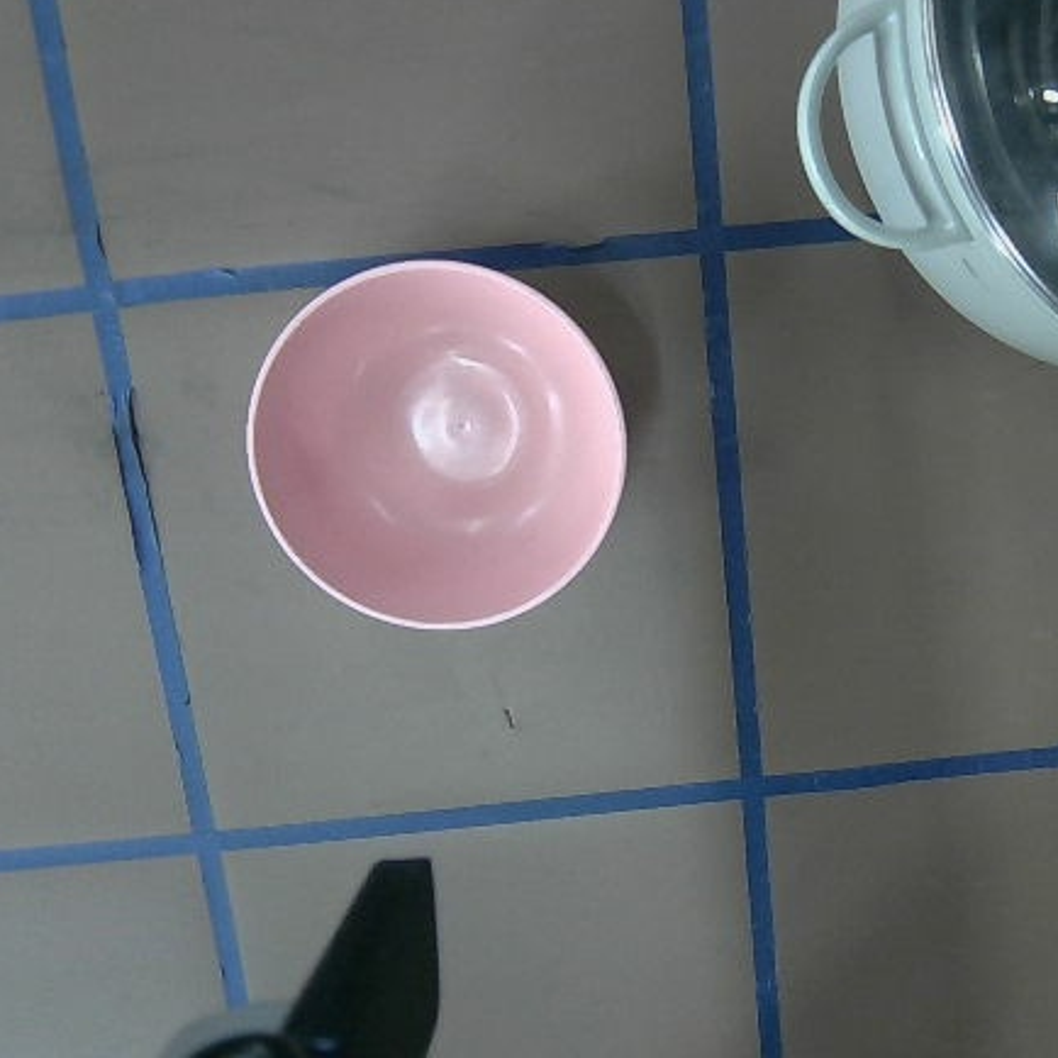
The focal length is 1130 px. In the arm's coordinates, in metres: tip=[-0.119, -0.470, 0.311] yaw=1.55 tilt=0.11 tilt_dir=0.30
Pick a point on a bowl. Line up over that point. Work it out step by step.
Bowl: pixel (437, 442)
Going straight down, the gripper lands at: (688, 462)
Offset right in the picture ~ -0.100 m
Offset up in the picture ~ 0.012 m
Picture right, in the arm's axes = (cos(yaw), sin(yaw)) = (cos(1.55), sin(1.55)) = (0.021, 1.000)
Picture up, in the arm's axes = (-sin(yaw), cos(yaw)) = (-1.000, 0.021)
Move = offset right * picture right + offset up * picture up = -0.100 * (0.021, 1.000) + 0.012 * (-1.000, 0.021) = (-0.014, -0.100) m
New position = tip + move = (-0.119, -0.470) + (-0.014, -0.100) = (-0.133, -0.570) m
Length of the move = sqrt((-0.014)**2 + (-0.100)**2) = 0.101 m
Lined up already (within 0.02 m)? 0.101 >= 0.02, so no
